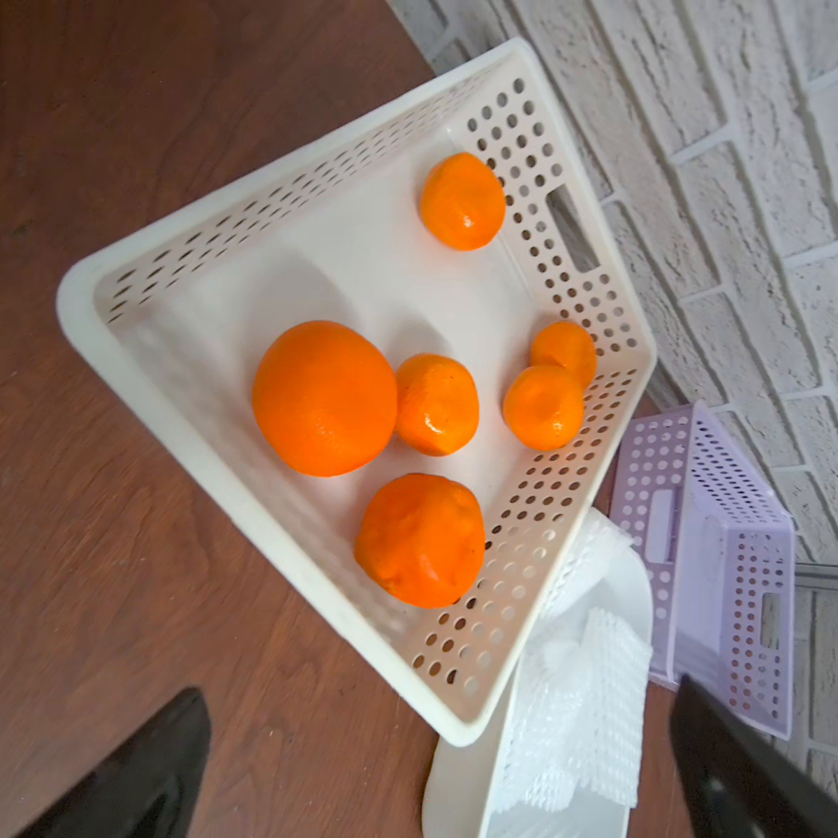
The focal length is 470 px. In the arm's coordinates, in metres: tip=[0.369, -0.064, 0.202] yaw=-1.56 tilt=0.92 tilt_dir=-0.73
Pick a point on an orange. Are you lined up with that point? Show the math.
Orange: pixel (325, 385)
Spot straight below the gripper: (191, 589)
Gap right in the picture ≈ 0.037 m
Gap up in the picture ≈ 0.092 m
Picture right, in the arm's axes = (cos(yaw), sin(yaw)) = (cos(-1.56), sin(-1.56)) = (0.011, -1.000)
Picture up, in the arm's axes = (-sin(yaw), cos(yaw)) = (1.000, 0.011)
Move = gap right × picture right + gap up × picture up = 0.037 × (0.011, -1.000) + 0.092 × (1.000, 0.011) = (0.092, -0.036) m
New position = tip + move = (0.369, -0.064) + (0.092, -0.036) = (0.461, -0.100) m
Distance to move = √(0.092² + (-0.036)²) = 0.099 m
Lined up (within 0.02 m)? 0.099 ≥ 0.02, so no
